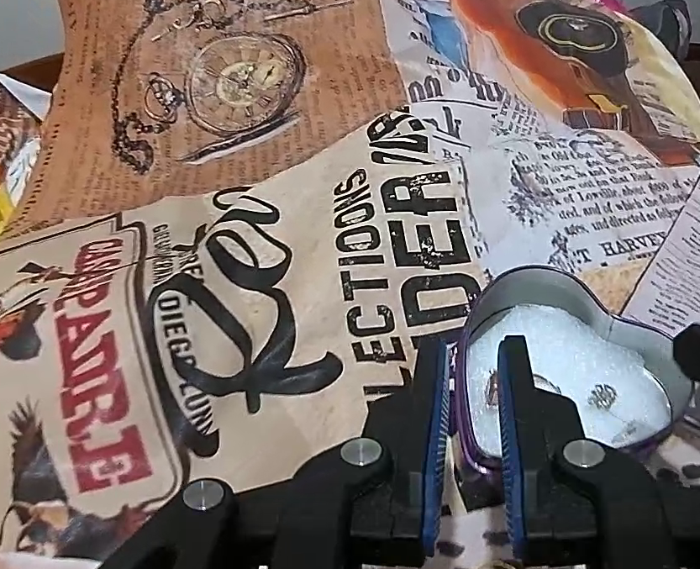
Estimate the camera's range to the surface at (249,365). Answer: 236 mm
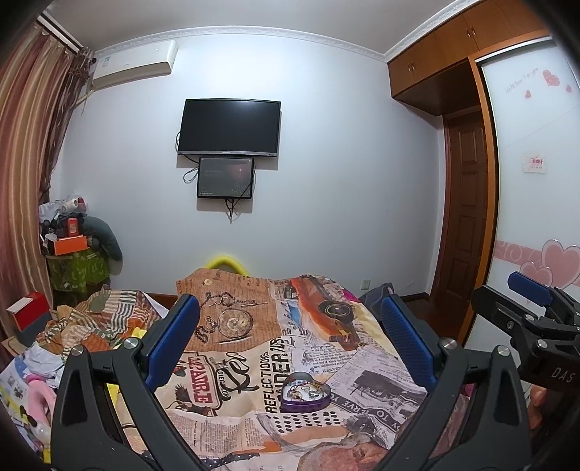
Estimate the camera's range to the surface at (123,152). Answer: 1304 mm
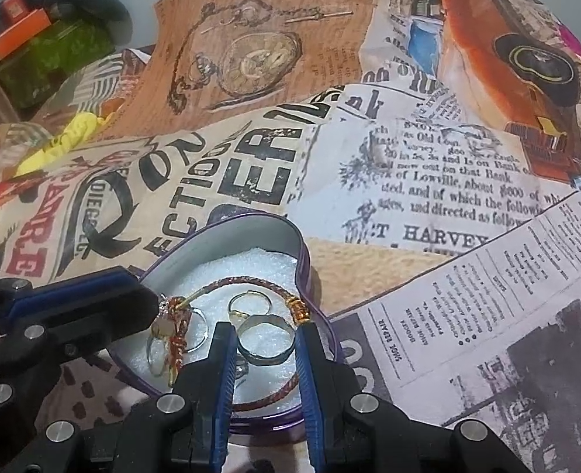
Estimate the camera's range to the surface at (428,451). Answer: 66 mm
